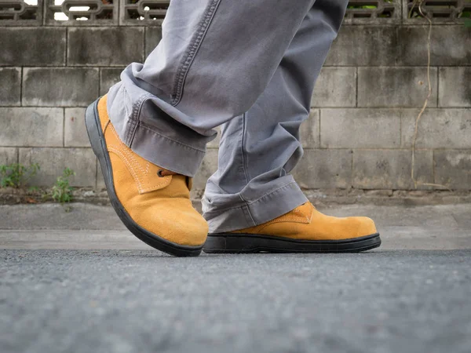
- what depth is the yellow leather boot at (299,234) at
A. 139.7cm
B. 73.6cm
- A
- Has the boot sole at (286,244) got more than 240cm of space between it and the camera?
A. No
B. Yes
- A
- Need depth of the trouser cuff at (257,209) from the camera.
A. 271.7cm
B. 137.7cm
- B
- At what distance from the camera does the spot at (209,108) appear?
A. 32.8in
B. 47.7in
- B
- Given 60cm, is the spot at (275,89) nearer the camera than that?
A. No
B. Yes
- A
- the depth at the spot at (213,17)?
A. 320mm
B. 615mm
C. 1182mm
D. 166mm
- C
